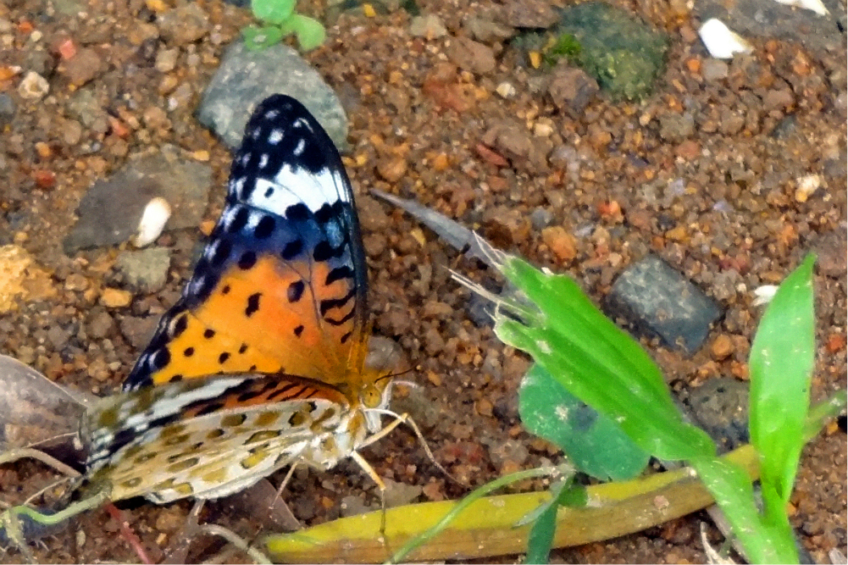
I want the one farther from the camera, the grey stone near (263, 82) or the butterfly near (253, 335). the grey stone
What's the depth of the brown rock near (572, 89) in this frame? (Unit: mm) A rough figure will do. 201 millimeters
Which is farther out, the spot at (542, 185) or the small plant near (651, 407)? the spot at (542, 185)
I want to know how far the white shell fragment near (722, 40) is from the camera. (Unit: mm) A rough figure will do. 208 millimeters
i need the depth for the spot at (816, 129)
(Unit: mm) A rough figure will do. 202 millimeters
Camera distance of the spot at (45, 19)? (Unit: mm) A rough figure will do. 199 millimeters
What's the camera's distance to the spot at (141, 324)? (Unit: mm) A rough figure will do. 183 millimeters
